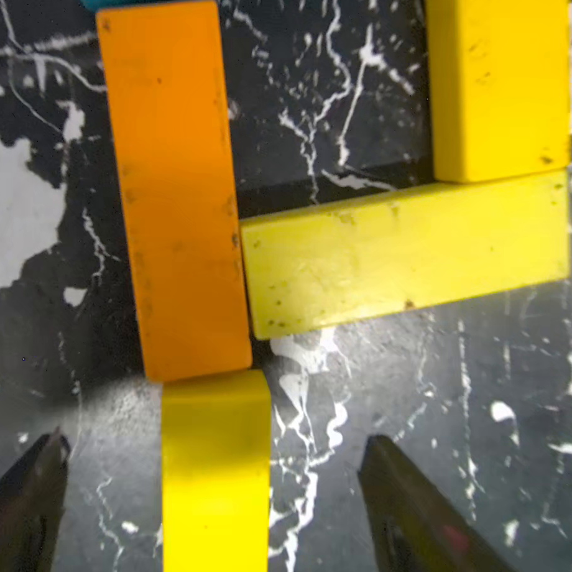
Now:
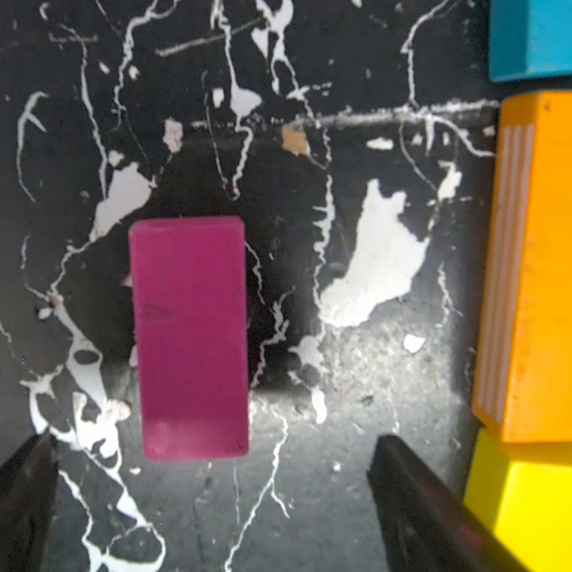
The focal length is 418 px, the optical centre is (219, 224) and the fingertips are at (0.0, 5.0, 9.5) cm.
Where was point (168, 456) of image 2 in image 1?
out of view
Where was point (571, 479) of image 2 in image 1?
[223, 411]
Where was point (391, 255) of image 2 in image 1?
[28, 206]
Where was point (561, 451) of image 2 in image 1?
[211, 384]
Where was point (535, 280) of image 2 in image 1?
[138, 208]
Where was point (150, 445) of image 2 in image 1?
out of view
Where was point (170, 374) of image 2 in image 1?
out of view
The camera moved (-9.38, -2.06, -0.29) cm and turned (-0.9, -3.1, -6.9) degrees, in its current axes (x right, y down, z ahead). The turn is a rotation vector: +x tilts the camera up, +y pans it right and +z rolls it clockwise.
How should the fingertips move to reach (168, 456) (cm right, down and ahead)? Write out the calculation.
In image 1: out of view, so can't triangulate
Estimated depth ≈ 11.2 cm
Right of the camera ≈ -1.3 cm
Down from the camera ≈ 5.8 cm
Offset = (right, down, depth) − fingertips = (-1.3, 5.8, 11.2) − (0.0, 5.0, 9.5) = (-1.3, 0.8, 1.7) cm
Would the fingertips close on that exact spot? maybe
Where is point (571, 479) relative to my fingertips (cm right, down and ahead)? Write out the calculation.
In image 1: (223, 411)
Lens distortion: small
Without the rotation = (223, 411) rotated by (0.9, 3.1, 6.9) degrees = (224, 404)
Shift in x = 224 − 571 = -347 px
Pixels from centre = 224 − 219 = 5 px
Depth = (focal length × move right − pixels from centre × move ahead) ÷ shift = (418 × (-9.38) − 5 × (-0.29)) ÷ (-347) = (-3920.84 − (-1.45)) ÷ (-347) = -3919.39 ÷ (-347) = 11.3 cm
Right of the camera ≈ 9.6 cm
Down from the camera ≈ 6.5 cm
Offset = (right, down, depth) − fingertips = (9.6, 6.5, 11.3) − (0.0, 5.0, 9.5) = (9.6, 1.5, 1.8) cm
Would the fingertips close on that exact spot? no
